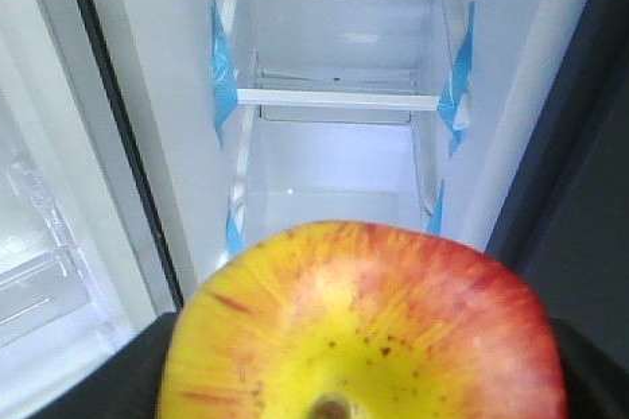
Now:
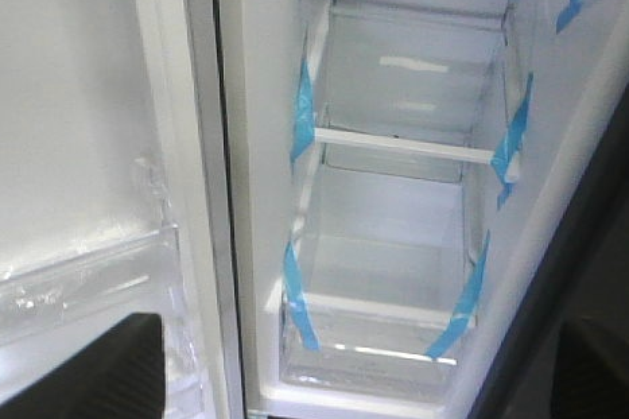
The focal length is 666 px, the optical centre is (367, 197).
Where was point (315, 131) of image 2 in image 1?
[239, 93]
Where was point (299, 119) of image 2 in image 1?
[218, 80]
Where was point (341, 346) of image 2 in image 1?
hidden
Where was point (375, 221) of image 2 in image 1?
[324, 171]
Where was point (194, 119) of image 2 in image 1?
[71, 111]
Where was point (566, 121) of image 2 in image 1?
[515, 60]
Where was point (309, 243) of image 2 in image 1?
[255, 202]
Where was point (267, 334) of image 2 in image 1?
hidden
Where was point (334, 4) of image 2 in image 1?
out of view
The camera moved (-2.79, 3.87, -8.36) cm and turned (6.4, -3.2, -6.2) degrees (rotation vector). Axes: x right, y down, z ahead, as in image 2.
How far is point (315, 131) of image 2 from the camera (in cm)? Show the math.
In image 1: (239, 93)
Lens distortion: small
Corrected for the turn = (239, 93) rotated by (-6.4, 3.2, 6.2) degrees = (286, 158)
Parallax in x = 286 - 315 = -29 px
Pixels from centre = 286 - 367 = -81 px
Depth = (focal length * move right - pixels from centre * move ahead) / parallax = (666 * (-2.79) - (-81) * (-8.36)) / (-29) = (-1858.14 - 677.16) / (-29) = -2535.3 / (-29) = 87.4 cm
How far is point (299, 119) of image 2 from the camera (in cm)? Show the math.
In image 1: (218, 80)
Lens distortion: small
Corrected for the turn = (218, 80) rotated by (-6.4, 3.2, 6.2) degrees = (268, 143)
Parallax in x = 268 - 299 = -31 px
Pixels from centre = 268 - 367 = -99 px
Depth = (focal length * move right - pixels from centre * move ahead) / parallax = (666 * (-2.79) - (-99) * (-8.36)) / (-31) = (-1858.14 - 827.64) / (-31) = -2685.78 / (-31) = 86.6 cm
